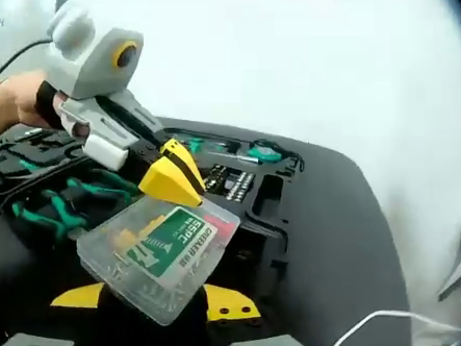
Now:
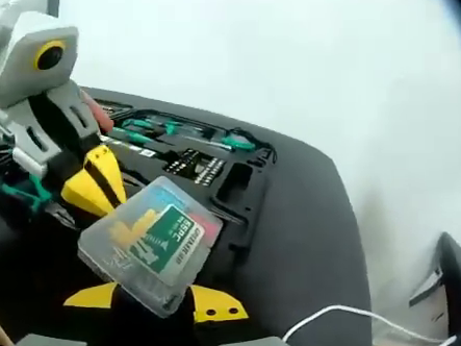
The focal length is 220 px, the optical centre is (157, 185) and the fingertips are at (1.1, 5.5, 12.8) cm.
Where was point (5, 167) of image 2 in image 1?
[26, 193]
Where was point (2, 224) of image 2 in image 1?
[23, 250]
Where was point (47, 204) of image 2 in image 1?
[72, 230]
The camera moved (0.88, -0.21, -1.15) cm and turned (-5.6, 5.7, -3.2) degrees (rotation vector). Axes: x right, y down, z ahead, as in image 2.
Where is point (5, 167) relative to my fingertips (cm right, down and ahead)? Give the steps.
Same point in image 1: (26, 193)
Lens distortion: too large to triangulate
Depth by eye ~ 22.8 cm
Right of the camera ~ -19.0 cm
Down from the camera ~ -2.3 cm
From the fingertips = (right, down, depth) - fingertips = (-19.0, -2.3, 22.8) - (1.1, 5.5, 12.8) = (-20.1, -7.8, 10.0) cm
If I closed now, would that point be between the fingertips? no
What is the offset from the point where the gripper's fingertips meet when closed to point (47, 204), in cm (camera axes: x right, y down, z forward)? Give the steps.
Same point in image 1: (72, 230)
Lens distortion: too large to triangulate
Depth by eye ~ 18.9 cm
Right of the camera ~ -10.4 cm
Down from the camera ~ 1.8 cm
From the fingertips = (right, down, depth) - fingertips = (-10.4, 1.8, 18.9) - (1.1, 5.5, 12.8) = (-11.5, -3.7, 6.1) cm
If I closed now, would that point be between the fingertips? no
